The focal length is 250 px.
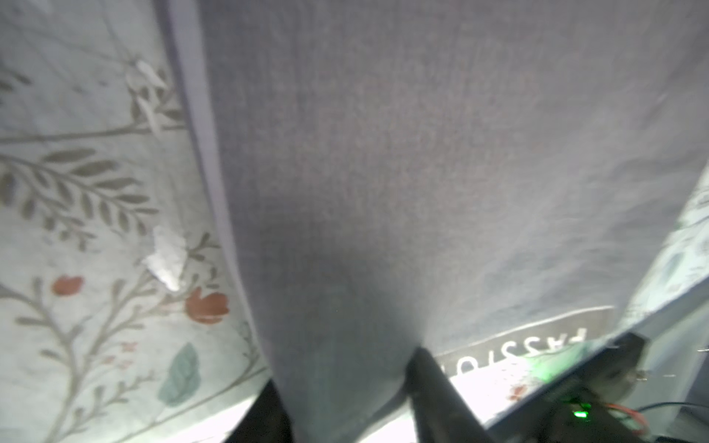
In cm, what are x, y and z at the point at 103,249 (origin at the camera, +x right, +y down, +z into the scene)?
(-6.4, 0.7, 6.4)

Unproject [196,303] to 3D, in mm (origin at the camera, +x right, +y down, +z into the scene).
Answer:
(-48, 24, 76)

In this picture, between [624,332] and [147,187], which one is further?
[624,332]

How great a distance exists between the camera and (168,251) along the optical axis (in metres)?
0.069

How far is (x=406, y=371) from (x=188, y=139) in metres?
0.105

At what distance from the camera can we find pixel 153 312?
73 mm

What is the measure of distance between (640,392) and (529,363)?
187mm

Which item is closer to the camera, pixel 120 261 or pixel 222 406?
pixel 120 261

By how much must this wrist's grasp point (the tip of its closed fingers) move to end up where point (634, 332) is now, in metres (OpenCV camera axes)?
(0.231, 0.036, 0.108)

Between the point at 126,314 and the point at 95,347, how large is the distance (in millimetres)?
12

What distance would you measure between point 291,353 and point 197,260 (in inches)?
1.62

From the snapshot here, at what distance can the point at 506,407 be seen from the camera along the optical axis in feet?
0.547

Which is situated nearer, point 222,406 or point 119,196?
point 119,196

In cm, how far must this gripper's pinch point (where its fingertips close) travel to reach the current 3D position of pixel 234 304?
4.8

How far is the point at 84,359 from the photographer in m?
0.070

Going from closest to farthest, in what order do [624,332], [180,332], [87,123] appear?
[87,123] → [180,332] → [624,332]

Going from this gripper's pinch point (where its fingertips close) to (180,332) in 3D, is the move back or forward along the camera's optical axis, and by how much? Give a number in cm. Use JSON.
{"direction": "back", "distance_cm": 1.8}

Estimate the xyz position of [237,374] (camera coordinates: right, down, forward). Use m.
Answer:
(-0.041, 0.052, 0.089)

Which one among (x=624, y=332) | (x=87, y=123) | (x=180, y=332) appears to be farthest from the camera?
(x=624, y=332)

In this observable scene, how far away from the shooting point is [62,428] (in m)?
0.073

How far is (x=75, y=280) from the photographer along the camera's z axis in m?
0.064

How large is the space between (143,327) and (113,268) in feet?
0.062

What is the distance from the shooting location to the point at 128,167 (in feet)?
0.198

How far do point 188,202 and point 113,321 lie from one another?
0.039 m

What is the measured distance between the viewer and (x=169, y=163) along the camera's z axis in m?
0.063

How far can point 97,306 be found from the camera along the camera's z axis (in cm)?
6.7

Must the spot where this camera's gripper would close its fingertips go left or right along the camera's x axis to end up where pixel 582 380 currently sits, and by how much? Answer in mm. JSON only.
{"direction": "right", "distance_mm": 167}
